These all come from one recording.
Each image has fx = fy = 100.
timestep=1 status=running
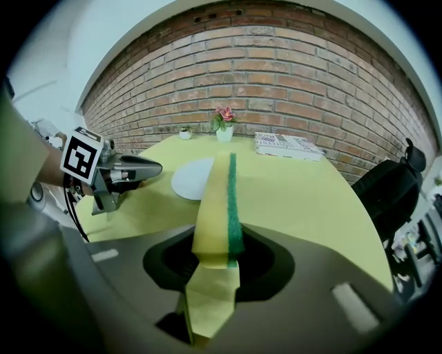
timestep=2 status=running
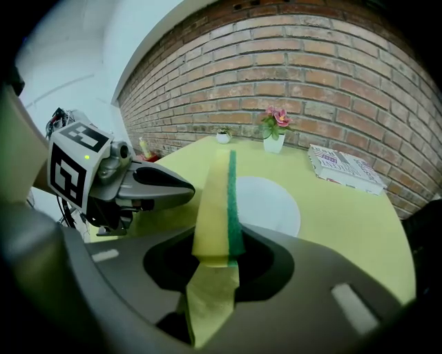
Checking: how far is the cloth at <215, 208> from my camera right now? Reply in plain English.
About 97 mm from the camera.
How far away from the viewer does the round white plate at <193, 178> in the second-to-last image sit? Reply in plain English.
I'd say 245 mm.
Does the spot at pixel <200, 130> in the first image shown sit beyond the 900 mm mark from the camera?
Nope
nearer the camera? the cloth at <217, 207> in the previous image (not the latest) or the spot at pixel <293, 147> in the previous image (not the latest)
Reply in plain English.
The cloth at <217, 207> in the previous image (not the latest) is nearer the lens.
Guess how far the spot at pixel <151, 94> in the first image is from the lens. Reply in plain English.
About 468 mm from the camera.
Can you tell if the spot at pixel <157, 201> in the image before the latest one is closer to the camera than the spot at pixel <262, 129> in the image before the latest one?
Yep
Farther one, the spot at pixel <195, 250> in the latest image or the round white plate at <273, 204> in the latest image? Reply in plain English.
Farther: the round white plate at <273, 204> in the latest image
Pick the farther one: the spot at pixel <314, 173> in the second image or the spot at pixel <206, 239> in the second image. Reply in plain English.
I'd go with the spot at pixel <314, 173> in the second image.
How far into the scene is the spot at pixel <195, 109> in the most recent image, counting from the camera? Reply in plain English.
It's 514 mm away.
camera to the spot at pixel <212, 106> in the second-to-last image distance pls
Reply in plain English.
Roughly 456 mm from the viewpoint.
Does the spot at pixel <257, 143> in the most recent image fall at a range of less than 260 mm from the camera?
Nope
